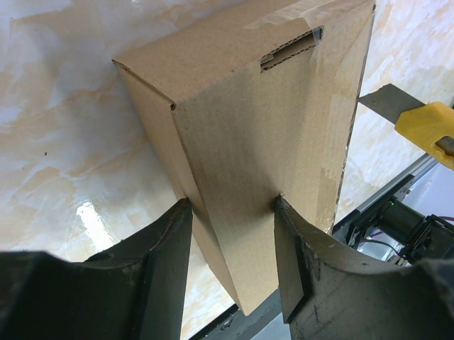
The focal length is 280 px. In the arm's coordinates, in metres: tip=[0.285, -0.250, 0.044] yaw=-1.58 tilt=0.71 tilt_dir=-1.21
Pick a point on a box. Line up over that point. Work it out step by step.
Box: pixel (245, 95)
Spot straight below the gripper: (232, 206)
Gap right in the image ~ -0.012 m (as if seen from straight overhead; perspective puts the point's pixel right of the landing spot)
Gap up in the image ~ 0.071 m
Image right, in the arm's axes = (cos(yaw), sin(yaw)) = (cos(-1.58), sin(-1.58)) = (-0.009, -1.000)
Image up, in the arm's axes = (-sin(yaw), cos(yaw)) = (1.000, -0.009)
Move = gap right * image right + gap up * image up = -0.012 * (-0.009, -1.000) + 0.071 * (1.000, -0.009) = (0.071, 0.011) m
New position = tip + move = (0.285, -0.250) + (0.071, 0.011) = (0.356, -0.239) m
Distance to move = sqrt(0.071**2 + 0.011**2) = 0.072 m
Lined up already (within 0.02 m)? 0.072 >= 0.02, so no
